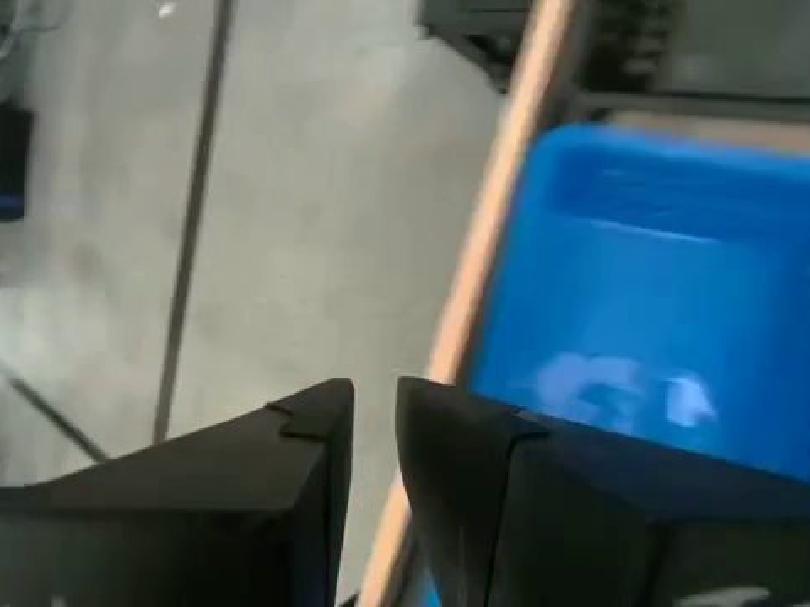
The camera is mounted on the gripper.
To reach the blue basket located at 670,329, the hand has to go right.
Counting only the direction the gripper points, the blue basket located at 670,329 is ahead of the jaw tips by 0.076 m.
